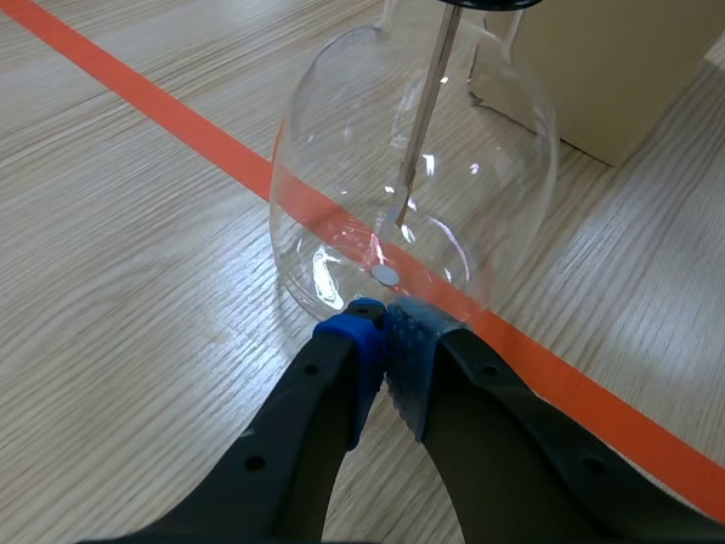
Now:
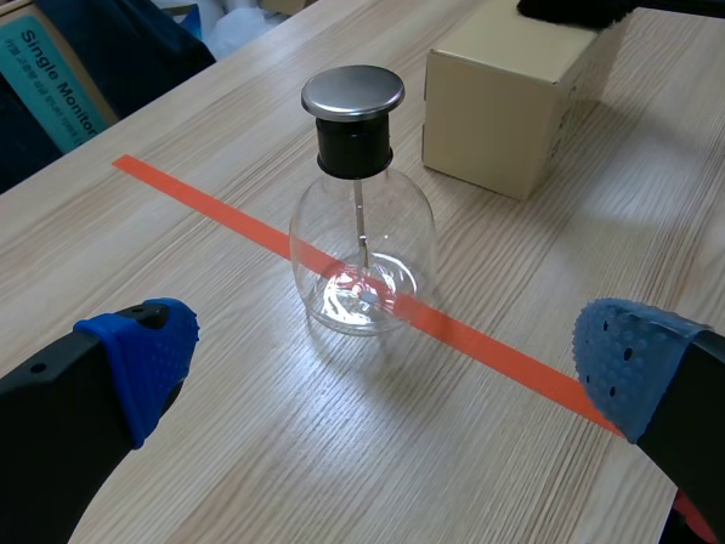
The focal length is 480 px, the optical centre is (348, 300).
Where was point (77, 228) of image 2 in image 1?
out of view
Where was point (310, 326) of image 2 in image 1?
[282, 311]
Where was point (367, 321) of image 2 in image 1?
hidden
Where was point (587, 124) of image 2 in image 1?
[690, 81]
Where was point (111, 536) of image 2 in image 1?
out of view
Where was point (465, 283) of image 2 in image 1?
[540, 276]
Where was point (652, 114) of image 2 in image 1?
out of view
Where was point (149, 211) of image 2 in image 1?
[31, 77]
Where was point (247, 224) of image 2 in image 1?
[193, 124]
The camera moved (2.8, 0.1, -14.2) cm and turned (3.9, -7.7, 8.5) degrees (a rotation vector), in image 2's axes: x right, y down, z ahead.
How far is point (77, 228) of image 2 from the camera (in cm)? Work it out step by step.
Match in image 1: out of view, so can't triangulate
Estimated depth ≈ 42.4 cm
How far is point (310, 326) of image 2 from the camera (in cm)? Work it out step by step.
Match in image 1: (282, 311)
Lens distortion: small
Corrected for the turn = (282, 311) rotated by (-3.9, 7.7, -8.5) degrees = (351, 348)
Shift in x = 351 - 310 = 41 px
Pixels from centre = 351 - 348 = 3 px
Depth = (focal length × move right - pixels from centre × move ahead) / shift = (480 × 2.8 - 3 × (-14.2)) / 41 = (1344 - (-42.6)) / 41 = 1386.6 / 41 = 33.8 cm
